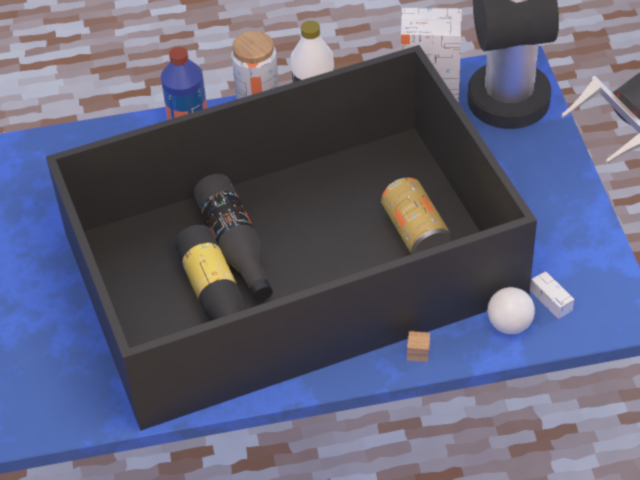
**Depth reading at the cube @ (418, 346)?**
2.10 meters

**Who is nearer to the camera, the can @ (414, 215) or the spot at (228, 60)?**
The can @ (414, 215)

**Figure out whether the jar @ (254, 63) or the spot at (150, 388) is nearer the camera.**
The spot at (150, 388)

**Looking at this photo, what's the depth of the bottle @ (233, 231)?**
2.21 meters

**the depth at the spot at (441, 184)?**
2.34 meters

